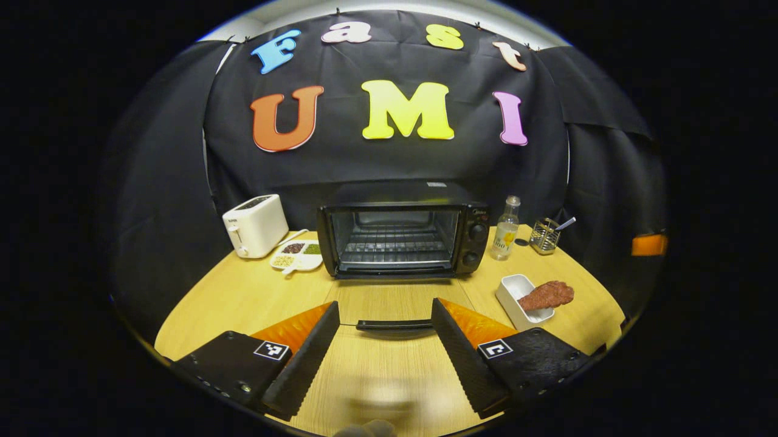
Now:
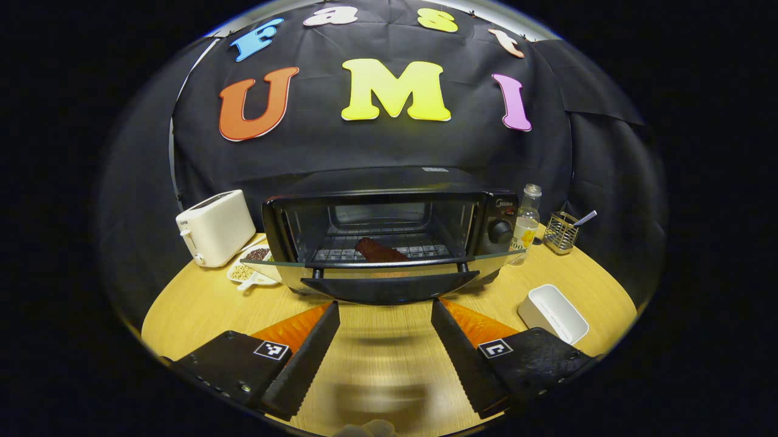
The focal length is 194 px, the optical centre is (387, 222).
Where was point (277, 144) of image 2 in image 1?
[307, 156]
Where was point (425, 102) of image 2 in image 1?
[432, 123]
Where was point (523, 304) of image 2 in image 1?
[499, 290]
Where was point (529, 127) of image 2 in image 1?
[525, 142]
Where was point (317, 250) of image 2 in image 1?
[346, 244]
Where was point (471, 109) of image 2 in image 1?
[472, 126]
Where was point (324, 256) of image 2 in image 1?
[351, 248]
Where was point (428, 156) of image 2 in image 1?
[434, 170]
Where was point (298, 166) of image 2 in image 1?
[326, 176]
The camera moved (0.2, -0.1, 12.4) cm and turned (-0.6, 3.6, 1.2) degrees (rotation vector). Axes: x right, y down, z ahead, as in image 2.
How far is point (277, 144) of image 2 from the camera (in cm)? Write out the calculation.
Same point in image 1: (307, 156)
Lens distortion: too large to triangulate
Estimated depth: about 46.6 cm
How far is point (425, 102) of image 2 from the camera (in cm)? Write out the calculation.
Same point in image 1: (432, 123)
Lens distortion: too large to triangulate
Estimated depth: about 47.5 cm
